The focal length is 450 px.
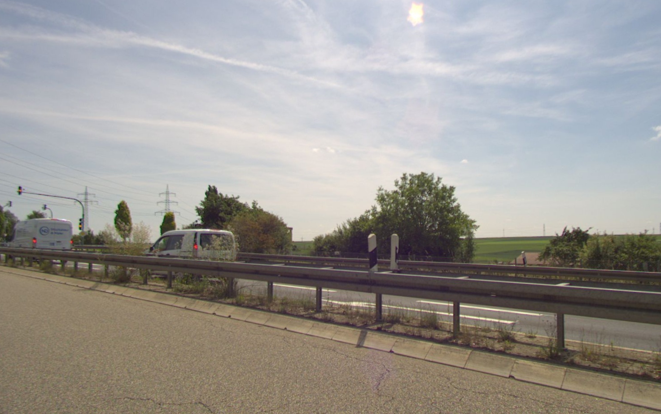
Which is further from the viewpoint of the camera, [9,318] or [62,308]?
[62,308]

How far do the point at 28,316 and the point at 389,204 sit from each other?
33455 millimetres

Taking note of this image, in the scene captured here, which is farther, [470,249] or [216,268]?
[470,249]

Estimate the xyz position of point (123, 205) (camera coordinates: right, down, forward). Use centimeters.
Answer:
(-2459, -10, 5432)

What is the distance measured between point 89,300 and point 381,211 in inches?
1241

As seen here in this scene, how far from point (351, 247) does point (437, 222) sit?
10.9 metres

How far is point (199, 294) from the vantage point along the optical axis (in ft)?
32.9

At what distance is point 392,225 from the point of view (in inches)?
1597

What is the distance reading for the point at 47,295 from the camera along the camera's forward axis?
36.8 feet

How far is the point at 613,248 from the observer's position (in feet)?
93.1

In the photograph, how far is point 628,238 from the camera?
27.7 m

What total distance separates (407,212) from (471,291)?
33.8 meters

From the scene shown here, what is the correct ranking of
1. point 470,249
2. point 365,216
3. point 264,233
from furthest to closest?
point 365,216 → point 470,249 → point 264,233

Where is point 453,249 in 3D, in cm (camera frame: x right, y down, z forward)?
(1068, 357, 3831)

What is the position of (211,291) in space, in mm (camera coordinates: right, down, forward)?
(-2613, 1820, 9899)

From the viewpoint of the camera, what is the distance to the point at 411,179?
134 feet

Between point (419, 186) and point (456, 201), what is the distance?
3.53m

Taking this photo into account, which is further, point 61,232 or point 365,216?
point 365,216

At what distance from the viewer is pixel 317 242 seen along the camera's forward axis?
171ft

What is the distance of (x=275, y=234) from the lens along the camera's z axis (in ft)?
111

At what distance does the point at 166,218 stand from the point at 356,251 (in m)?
35.0

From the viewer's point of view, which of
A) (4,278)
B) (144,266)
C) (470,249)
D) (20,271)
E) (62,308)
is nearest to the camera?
(62,308)

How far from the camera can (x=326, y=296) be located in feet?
38.7
